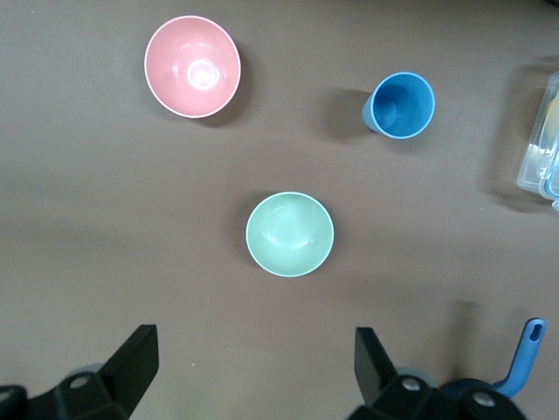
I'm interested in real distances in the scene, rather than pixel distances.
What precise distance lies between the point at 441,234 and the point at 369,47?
32.9 cm

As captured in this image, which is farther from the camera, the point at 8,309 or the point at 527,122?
the point at 8,309

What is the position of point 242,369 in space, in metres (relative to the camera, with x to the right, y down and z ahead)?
(-0.073, 0.295, 0.628)

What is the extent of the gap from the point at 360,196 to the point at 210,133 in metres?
0.267

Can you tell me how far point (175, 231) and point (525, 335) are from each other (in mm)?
576

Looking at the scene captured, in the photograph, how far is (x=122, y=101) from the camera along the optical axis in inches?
21.01

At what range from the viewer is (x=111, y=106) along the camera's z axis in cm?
53.5

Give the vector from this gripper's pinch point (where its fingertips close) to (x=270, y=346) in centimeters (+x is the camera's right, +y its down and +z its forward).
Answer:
(-1.0, 18.9, 45.5)

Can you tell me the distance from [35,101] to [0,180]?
147 millimetres

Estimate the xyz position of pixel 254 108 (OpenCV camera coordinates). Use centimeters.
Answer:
(-4.3, -16.4, 53.6)

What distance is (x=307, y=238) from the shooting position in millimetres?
569

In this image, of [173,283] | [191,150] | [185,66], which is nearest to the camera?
[185,66]

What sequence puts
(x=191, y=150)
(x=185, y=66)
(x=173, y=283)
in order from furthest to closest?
(x=173, y=283) > (x=191, y=150) > (x=185, y=66)

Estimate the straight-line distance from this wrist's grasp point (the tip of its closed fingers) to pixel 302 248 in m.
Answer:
0.407

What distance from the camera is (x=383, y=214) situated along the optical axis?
571 mm

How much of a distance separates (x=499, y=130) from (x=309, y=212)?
334 mm

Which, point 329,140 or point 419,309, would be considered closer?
point 329,140

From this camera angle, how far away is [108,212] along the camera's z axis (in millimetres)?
568

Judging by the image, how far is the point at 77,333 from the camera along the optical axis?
61.3 centimetres

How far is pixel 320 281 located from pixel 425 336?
0.222 metres

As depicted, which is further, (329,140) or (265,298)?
(265,298)

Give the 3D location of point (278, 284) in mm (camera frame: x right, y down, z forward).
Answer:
(-6, 129, 596)

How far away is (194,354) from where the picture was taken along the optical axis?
621 millimetres

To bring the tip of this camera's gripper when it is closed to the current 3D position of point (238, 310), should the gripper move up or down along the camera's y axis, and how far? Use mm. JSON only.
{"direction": "down", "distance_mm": 117}

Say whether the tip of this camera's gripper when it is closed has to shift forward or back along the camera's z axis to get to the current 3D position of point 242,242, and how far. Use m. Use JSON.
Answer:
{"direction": "forward", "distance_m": 0.417}

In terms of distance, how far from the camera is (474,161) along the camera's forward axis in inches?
21.74

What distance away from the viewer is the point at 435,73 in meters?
0.525
